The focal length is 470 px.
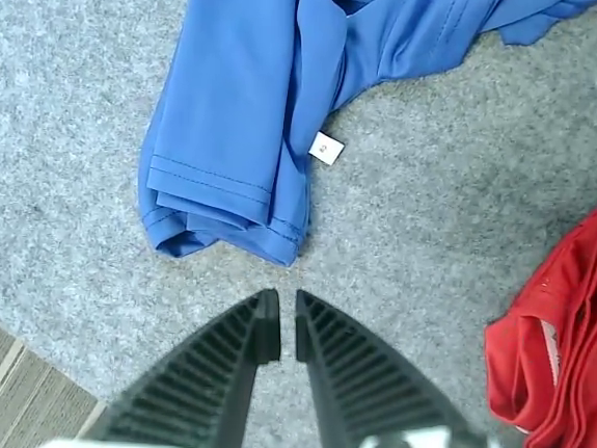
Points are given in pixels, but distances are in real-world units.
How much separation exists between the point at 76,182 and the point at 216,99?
0.082 meters

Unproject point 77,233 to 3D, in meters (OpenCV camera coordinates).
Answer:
(-0.107, 0.005, 0.230)

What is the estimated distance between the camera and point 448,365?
0.234 meters

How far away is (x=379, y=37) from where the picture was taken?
201mm

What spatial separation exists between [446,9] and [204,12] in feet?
0.330

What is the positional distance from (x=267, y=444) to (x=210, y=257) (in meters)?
0.098

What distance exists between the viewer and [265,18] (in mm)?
199

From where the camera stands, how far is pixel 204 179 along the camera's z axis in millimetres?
203

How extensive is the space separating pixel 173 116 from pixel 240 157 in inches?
1.31

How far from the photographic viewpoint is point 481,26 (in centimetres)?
20.0

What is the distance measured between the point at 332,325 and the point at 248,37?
139 mm

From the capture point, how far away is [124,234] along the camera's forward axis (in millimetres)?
229

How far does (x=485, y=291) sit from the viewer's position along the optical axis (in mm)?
228

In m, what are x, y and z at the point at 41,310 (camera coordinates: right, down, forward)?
(-0.126, 0.042, 0.234)

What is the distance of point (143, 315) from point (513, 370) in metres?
0.175

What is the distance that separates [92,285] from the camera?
9.16 inches

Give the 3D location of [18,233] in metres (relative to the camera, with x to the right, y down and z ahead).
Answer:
(-0.136, 0.005, 0.232)

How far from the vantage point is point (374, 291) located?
0.228 m
